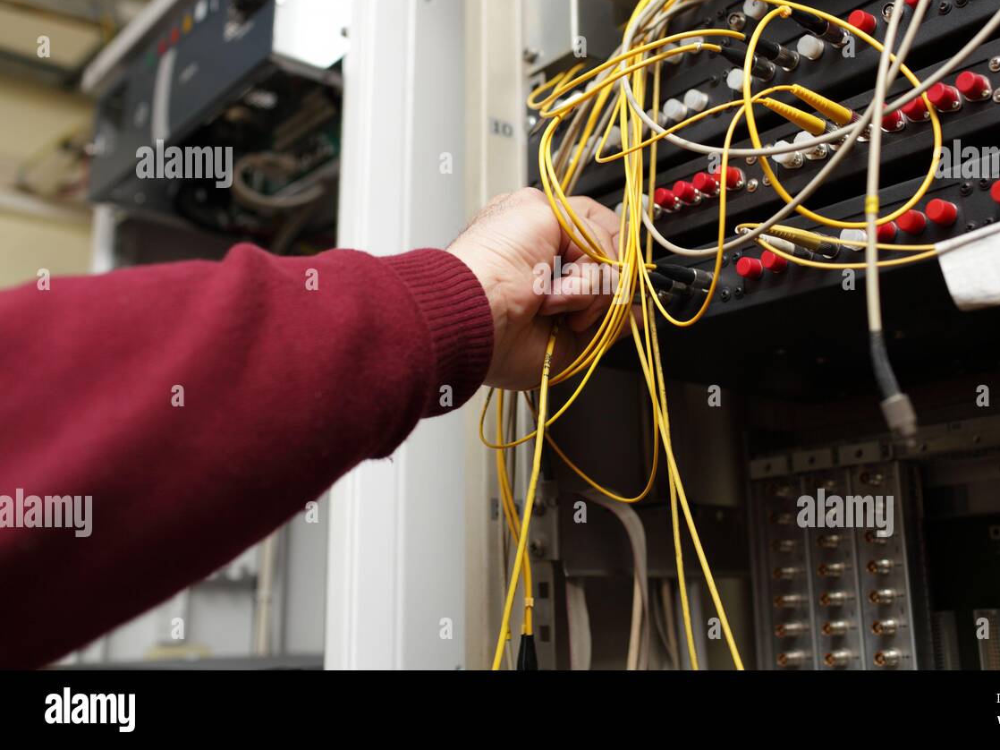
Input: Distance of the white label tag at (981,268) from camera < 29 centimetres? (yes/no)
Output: No.
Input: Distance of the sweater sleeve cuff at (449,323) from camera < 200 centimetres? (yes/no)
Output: Yes.
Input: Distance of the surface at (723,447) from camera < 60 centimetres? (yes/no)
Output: No.
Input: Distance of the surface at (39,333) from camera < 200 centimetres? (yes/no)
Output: Yes.
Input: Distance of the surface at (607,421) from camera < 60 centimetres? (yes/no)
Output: No.
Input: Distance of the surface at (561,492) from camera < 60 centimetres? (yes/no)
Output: No.
